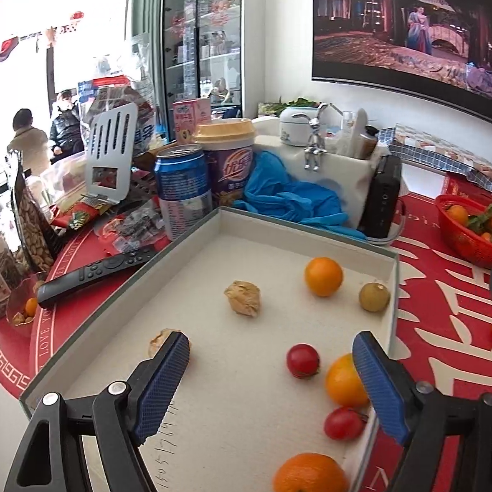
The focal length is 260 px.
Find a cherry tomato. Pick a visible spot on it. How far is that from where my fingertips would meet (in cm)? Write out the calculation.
Where the fingertips would meet: at (269, 335), depth: about 13.1 cm
Cherry tomato: at (303, 361), depth: about 15.8 cm
Ahead = object depth - fingertip depth = 15.8 - 13.1 = 2.7 cm
Right of the fingertips: about 2.2 cm
Down from the fingertips: about 2.5 cm
Total distance = sqrt(ahead^2 + right^2 + down^2) = sqrt(2.7^2 + 2.2^2 + 2.5^2) = 4.3 cm
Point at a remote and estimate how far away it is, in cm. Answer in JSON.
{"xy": [80, 278], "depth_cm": 22.2}
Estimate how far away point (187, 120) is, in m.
0.293
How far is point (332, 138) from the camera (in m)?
0.271
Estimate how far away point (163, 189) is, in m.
0.253
